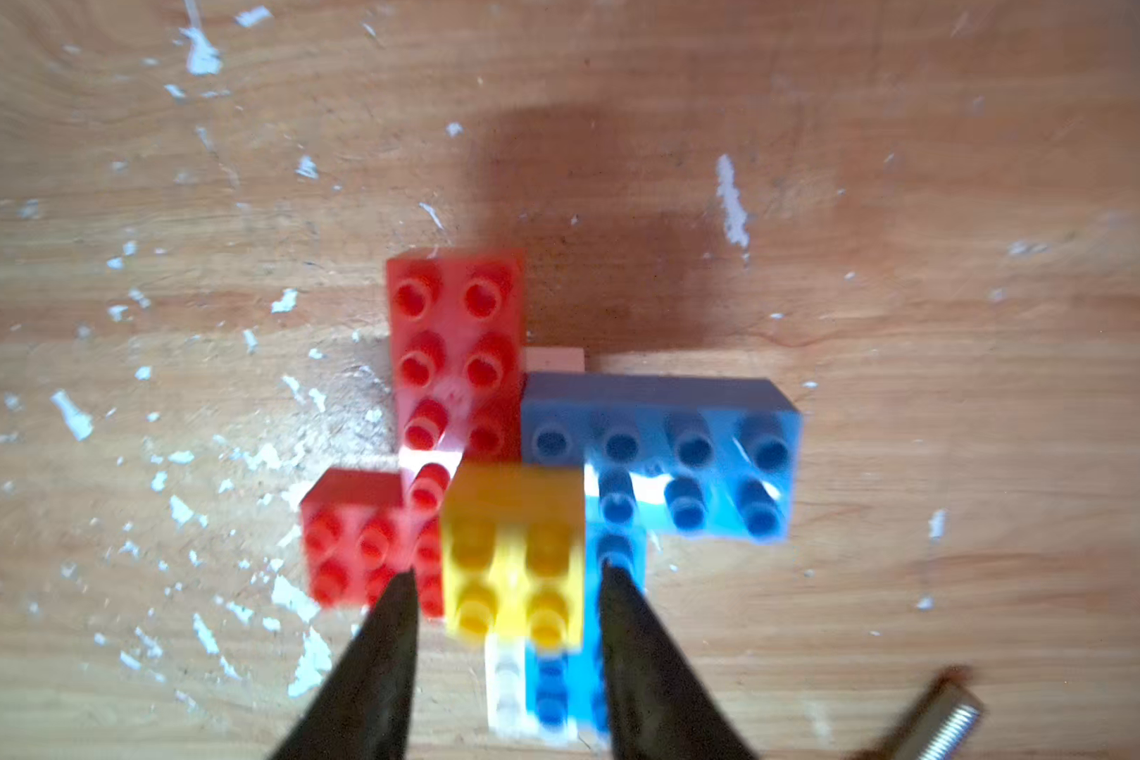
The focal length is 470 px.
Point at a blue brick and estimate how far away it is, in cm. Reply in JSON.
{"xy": [684, 450], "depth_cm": 10.9}
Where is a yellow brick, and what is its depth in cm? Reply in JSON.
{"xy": [510, 518], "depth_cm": 9.7}
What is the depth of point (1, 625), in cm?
22.5
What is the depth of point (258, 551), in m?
0.21
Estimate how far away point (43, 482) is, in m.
0.20
